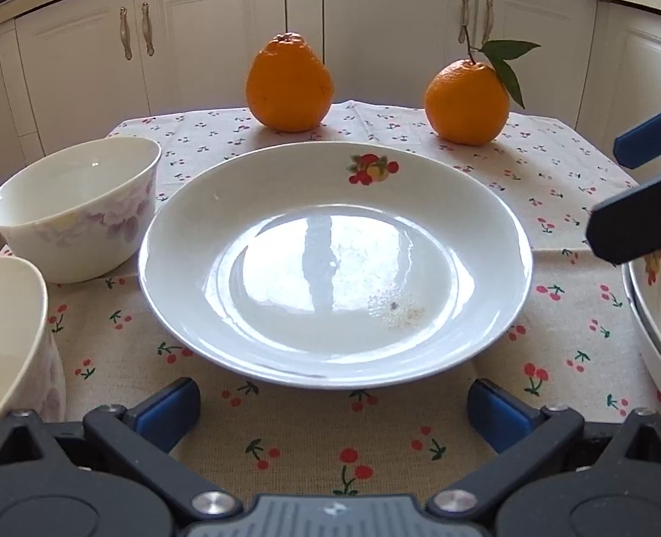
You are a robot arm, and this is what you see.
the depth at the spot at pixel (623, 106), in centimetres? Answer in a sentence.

The image puts the spot at pixel (623, 106) at a depth of 81.2 cm.

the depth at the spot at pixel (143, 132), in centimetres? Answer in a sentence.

The image puts the spot at pixel (143, 132) at a depth of 39.2 cm.

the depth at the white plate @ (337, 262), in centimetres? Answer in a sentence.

The image puts the white plate @ (337, 262) at a depth of 21.7 cm.

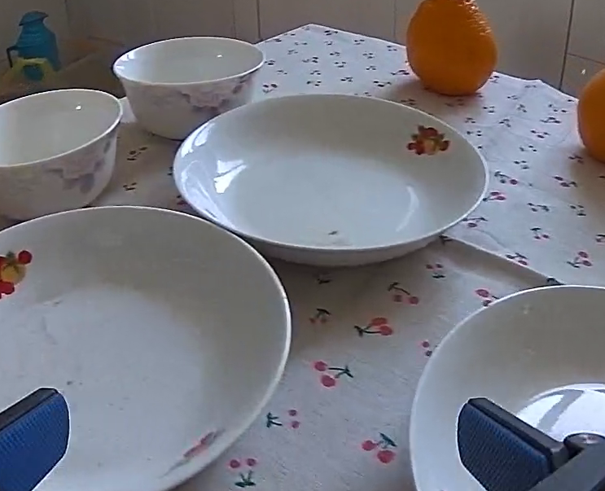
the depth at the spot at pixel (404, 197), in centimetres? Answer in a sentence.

The image puts the spot at pixel (404, 197) at a depth of 38.0 cm.

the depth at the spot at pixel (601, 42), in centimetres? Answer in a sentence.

The image puts the spot at pixel (601, 42) at a depth of 98.2 cm.

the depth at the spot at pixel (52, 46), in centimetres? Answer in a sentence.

The image puts the spot at pixel (52, 46) at a depth of 164.8 cm.

